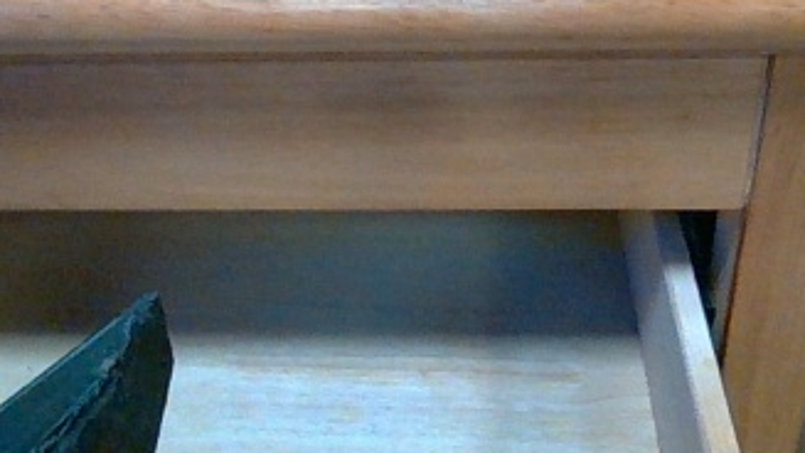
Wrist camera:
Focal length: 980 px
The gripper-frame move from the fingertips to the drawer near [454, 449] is 1 in to the left, 9 in down and 7 in forward.
